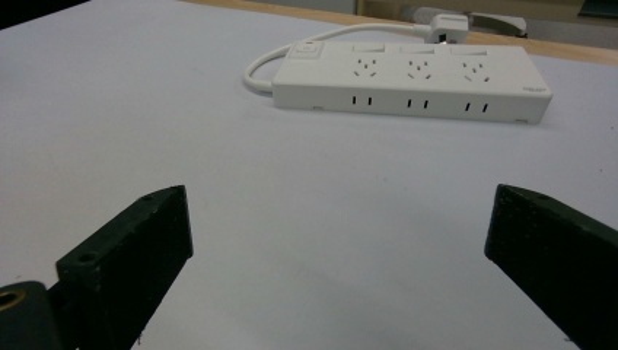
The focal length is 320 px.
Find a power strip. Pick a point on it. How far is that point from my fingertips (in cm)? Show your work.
Where the fingertips would meet: at (333, 193), depth ~ 11.2 cm
Power strip: at (459, 82), depth ~ 24.5 cm
Ahead = object depth - fingertip depth = 24.5 - 11.2 = 13.3 cm
Right of the fingertips ~ 10.9 cm
Down from the fingertips ~ -7.8 cm
Total distance = sqrt(ahead**2 + right**2 + down**2) = sqrt(13.3**2 + 10.9**2 + (-7.8)**2) = 18.9 cm
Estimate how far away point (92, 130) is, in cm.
27.3
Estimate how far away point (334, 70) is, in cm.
26.9
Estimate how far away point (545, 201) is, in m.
0.08
